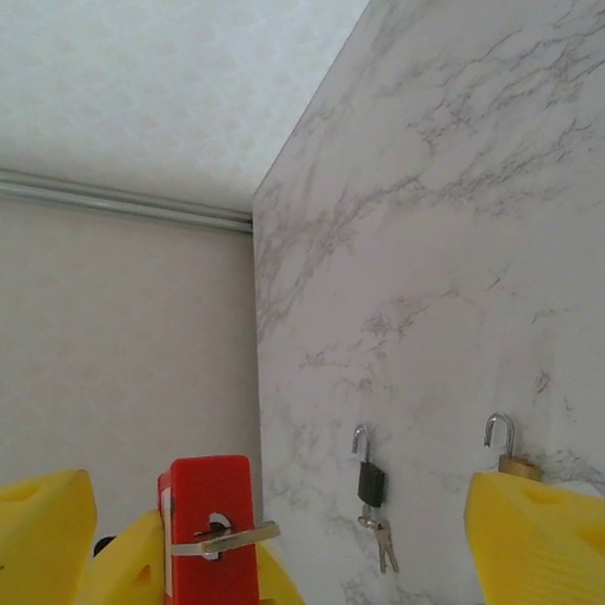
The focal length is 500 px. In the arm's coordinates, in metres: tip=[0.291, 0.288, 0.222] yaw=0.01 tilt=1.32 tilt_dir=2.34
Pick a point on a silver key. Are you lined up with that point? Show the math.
Silver key: at (230, 539)
Going straight down, the gripper lands: right of the picture
Offset right in the picture: about -0.031 m
Offset up in the picture: about -0.010 m
Picture right, in the arm's axes = (cos(yaw), sin(yaw)) = (cos(0.01), sin(0.01)) = (1.000, 0.010)
Picture up, in the arm's axes = (-sin(yaw), cos(yaw)) = (-0.010, 1.000)
Move = offset right * picture right + offset up * picture up = -0.031 * (1.000, 0.010) + (-0.010) * (-0.010, 1.000) = (-0.031, -0.010) m
Target = tip + move = (0.291, 0.288) + (-0.031, -0.010) = (0.260, 0.278) m
Length of the move = sqrt((-0.031)^2 + (-0.010)^2) = 0.033 m
Lined up (within 0.02 m)? 0.033 >= 0.02, so no
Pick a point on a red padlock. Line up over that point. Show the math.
Red padlock: at (203, 497)
Going straight down, the gripper lands: right of the picture
Offset right in the picture: about -0.039 m
Offset up in the picture: about -0.001 m
Picture right, in the arm's axes = (cos(yaw), sin(yaw)) = (cos(0.01), sin(0.01)) = (1.000, 0.010)
Picture up, in the arm's axes = (-sin(yaw), cos(yaw)) = (-0.010, 1.000)
Move = offset right * picture right + offset up * picture up = -0.039 * (1.000, 0.010) + (-0.001) * (-0.010, 1.000) = (-0.039, -0.001) m
Target = tip + move = (0.291, 0.288) + (-0.039, -0.001) = (0.252, 0.287) m
Length of the move = sqrt((-0.039)^2 + (-0.001)^2) = 0.039 m
Lined up before moving (within 0.02 m)? 0.039 >= 0.02, so no
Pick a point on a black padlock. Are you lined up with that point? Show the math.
Black padlock: at (371, 481)
Going straight down, the gripper lands: right of the picture
Offset right in the picture: about -0.288 m
Offset up in the picture: about 0.006 m
Picture right, in the arm's axes = (cos(yaw), sin(yaw)) = (cos(0.01), sin(0.01)) = (1.000, 0.010)
Picture up, in the arm's axes = (-sin(yaw), cos(yaw)) = (-0.010, 1.000)
Move = offset right * picture right + offset up * picture up = -0.288 * (1.000, 0.010) + 0.006 * (-0.010, 1.000) = (-0.288, 0.003) m
Target = tip + move = (0.291, 0.288) + (-0.288, 0.003) = (0.003, 0.291) m
Length of the move = sqrt((-0.288)^2 + 0.003^2) = 0.288 m
Lined up (within 0.02 m)? 0.288 >= 0.02, so no
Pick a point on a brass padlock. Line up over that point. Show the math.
Brass padlock: at (510, 460)
Going straight down, the gripper lands: right of the picture
Offset right in the picture: about -0.140 m
Offset up in the picture: about 0.016 m
Picture right, in the arm's axes = (cos(yaw), sin(yaw)) = (cos(0.01), sin(0.01)) = (1.000, 0.010)
Picture up, in the arm's axes = (-sin(yaw), cos(yaw)) = (-0.010, 1.000)
Move = offset right * picture right + offset up * picture up = -0.140 * (1.000, 0.010) + 0.016 * (-0.010, 1.000) = (-0.140, 0.015) m
Target = tip + move = (0.291, 0.288) + (-0.140, 0.015) = (0.151, 0.303) m
Length of the move = sqrt((-0.140)^2 + 0.015^2) = 0.141 m
Lined up before moving (within 0.02 m)? 0.141 >= 0.02, so no
